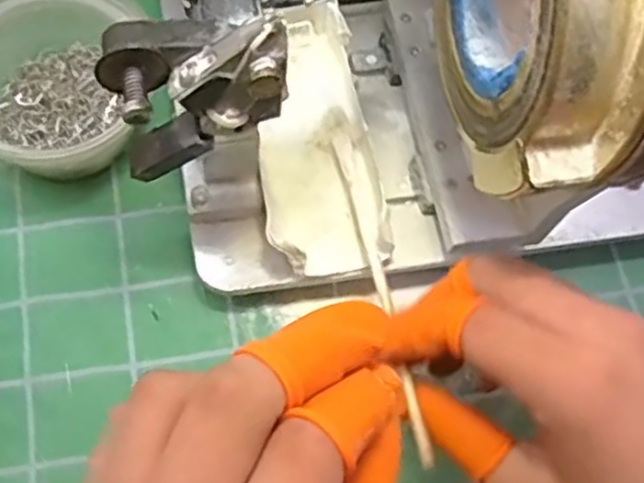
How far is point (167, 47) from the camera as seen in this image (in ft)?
0.767

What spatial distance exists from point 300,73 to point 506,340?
0.182 meters

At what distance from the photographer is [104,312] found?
33.1 centimetres

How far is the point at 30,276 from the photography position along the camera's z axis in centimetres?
33.4

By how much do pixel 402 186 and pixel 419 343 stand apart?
0.103 meters

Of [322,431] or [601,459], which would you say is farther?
[601,459]

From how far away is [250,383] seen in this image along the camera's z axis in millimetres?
169

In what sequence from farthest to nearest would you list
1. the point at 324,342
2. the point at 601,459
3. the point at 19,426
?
1. the point at 19,426
2. the point at 601,459
3. the point at 324,342

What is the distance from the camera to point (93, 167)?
34.4 cm

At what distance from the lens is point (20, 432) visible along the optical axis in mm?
302

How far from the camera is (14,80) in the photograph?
14.05 inches

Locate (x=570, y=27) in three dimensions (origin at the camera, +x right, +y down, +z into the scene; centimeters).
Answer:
(6.3, -5.4, 19.6)

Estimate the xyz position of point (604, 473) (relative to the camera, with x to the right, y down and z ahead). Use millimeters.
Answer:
(88, 73, 232)

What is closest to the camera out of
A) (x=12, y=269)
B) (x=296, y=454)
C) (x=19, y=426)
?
(x=296, y=454)

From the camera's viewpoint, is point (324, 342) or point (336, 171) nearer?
point (324, 342)

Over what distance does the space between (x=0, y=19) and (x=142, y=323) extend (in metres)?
0.158

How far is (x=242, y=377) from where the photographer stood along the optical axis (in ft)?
0.554

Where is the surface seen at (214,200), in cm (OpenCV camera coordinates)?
(-5.0, -1.8, 32.8)

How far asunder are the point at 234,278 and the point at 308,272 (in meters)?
0.033

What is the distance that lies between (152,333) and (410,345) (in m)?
0.129

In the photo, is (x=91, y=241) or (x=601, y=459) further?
(x=91, y=241)

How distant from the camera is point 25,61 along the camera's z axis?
36.4 centimetres

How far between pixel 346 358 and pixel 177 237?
0.595ft
